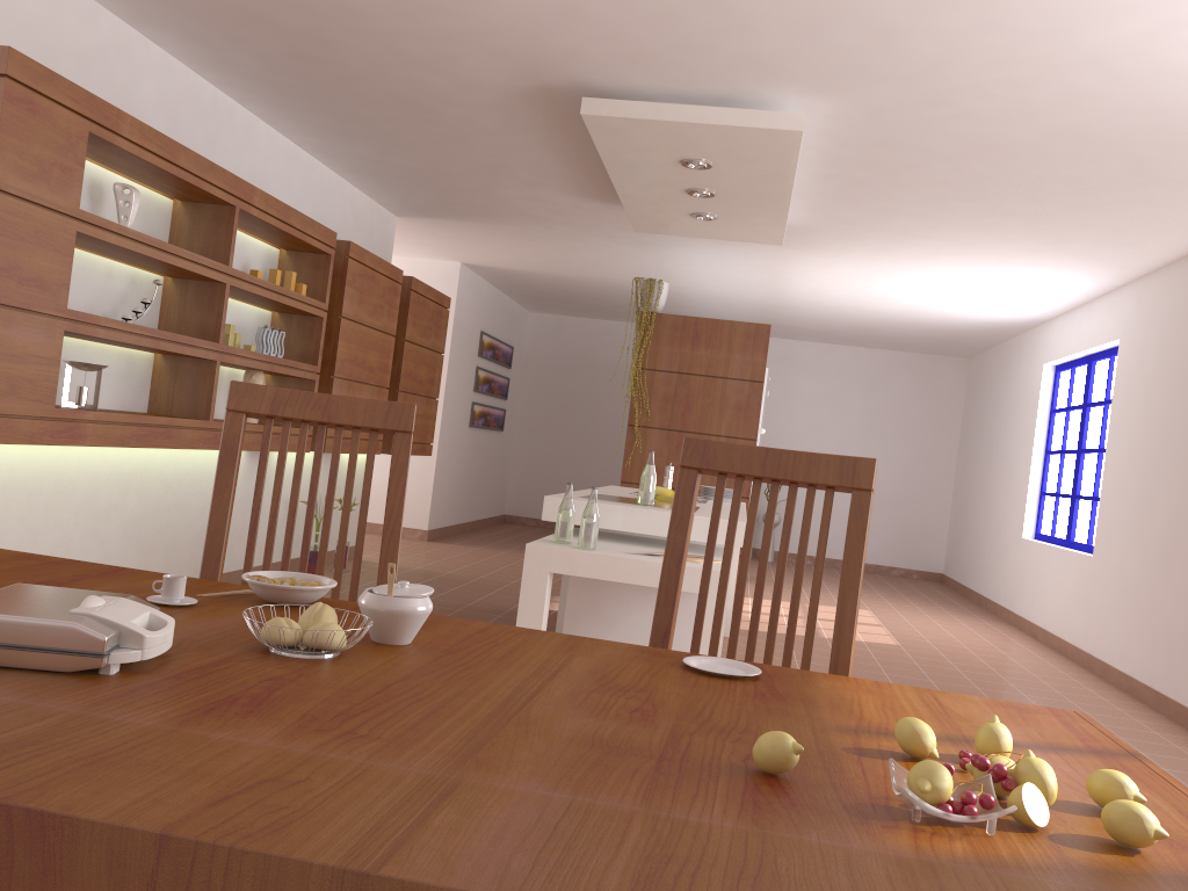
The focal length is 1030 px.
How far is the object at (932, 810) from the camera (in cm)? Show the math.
Opposite edges: (888, 761), (1014, 811)
Physical size ~ 11.9 cm
Size in the image = sqrt((1014 - 888)**2 + (811 - 761)**2) = 136 px
Depth = focal length * physical size / size in the image = 1030 * 11.9 / 136 = 90.1 cm
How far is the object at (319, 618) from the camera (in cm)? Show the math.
Opposite edges: (298, 621), (338, 621)
Physical size ~ 4.9 cm
Size in the image = 338 - 298 = 40 px
Depth = focal length * physical size / size in the image = 1030 * 4.9 / 40 = 126.2 cm
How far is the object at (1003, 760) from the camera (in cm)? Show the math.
Opposite edges: (986, 756), (1015, 763)
Physical size ~ 2.8 cm
Size in the image = sqrt((1015 - 986)**2 + (763 - 756)**2) = 30 px
Depth = focal length * physical size / size in the image = 1030 * 2.8 / 30 = 96.1 cm
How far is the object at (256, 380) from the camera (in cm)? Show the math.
Opposite edges: (253, 369), (253, 424)
Physical size ~ 27.2 cm
Size in the image = 424 - 369 = 55 px
Depth = focal length * physical size / size in the image = 1030 * 27.2 / 55 = 509.4 cm
